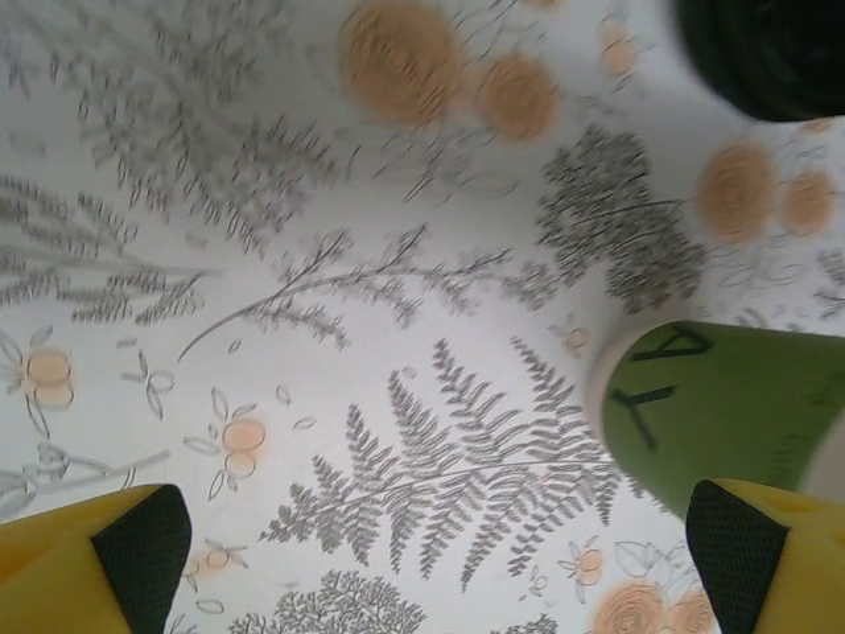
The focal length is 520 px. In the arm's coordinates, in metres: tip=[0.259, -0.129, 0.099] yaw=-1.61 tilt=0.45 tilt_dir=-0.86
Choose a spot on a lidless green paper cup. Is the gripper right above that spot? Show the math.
Lidless green paper cup: at (693, 402)
Going straight down, the gripper lands at: (349, 385)
Gap right in the picture ≈ 0.095 m
Gap up in the picture ≈ -0.002 m
Picture right, in the arm's axes = (cos(yaw), sin(yaw)) = (cos(-1.61), sin(-1.61)) = (-0.039, -0.999)
Picture up, in the arm's axes = (-sin(yaw), cos(yaw)) = (0.999, -0.039)
Move = gap right × picture right + gap up × picture up = 0.095 × (-0.039, -0.999) + (-0.002) × (0.999, -0.039) = (-0.006, -0.095) m
New position = tip + move = (0.259, -0.129) + (-0.006, -0.095) = (0.253, -0.224) m
Length of the move = √((-0.006)² + (-0.095)²) = 0.095 m
Lined up (within 0.02 m)? 0.095 ≥ 0.02, so no
